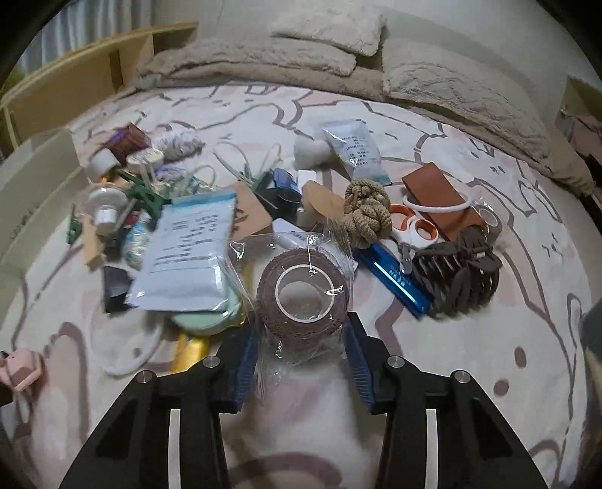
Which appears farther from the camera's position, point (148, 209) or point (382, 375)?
point (148, 209)

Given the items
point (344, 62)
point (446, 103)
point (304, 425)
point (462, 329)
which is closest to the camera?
point (304, 425)

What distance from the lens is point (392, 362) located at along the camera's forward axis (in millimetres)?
76

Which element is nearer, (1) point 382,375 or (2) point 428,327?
(1) point 382,375

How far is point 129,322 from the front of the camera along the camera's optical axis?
0.419 feet

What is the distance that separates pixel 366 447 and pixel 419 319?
97 millimetres

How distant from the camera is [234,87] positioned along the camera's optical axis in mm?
502

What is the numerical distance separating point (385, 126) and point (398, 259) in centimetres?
33.3

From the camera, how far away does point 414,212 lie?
218 millimetres

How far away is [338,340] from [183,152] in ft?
0.948

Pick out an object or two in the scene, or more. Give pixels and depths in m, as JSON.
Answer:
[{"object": "brown tape roll", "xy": [302, 297], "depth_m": 0.113}]

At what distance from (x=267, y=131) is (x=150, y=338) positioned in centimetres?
30.9

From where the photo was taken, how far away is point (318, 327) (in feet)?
0.347

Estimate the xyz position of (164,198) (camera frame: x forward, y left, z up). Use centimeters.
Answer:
(17.2, 12.0, 5.2)

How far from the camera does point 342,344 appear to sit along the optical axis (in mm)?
135

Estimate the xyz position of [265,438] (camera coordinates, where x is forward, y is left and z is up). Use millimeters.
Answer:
(97, 20, -97)

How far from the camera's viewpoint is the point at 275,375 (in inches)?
4.75

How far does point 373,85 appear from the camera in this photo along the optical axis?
1.666 ft
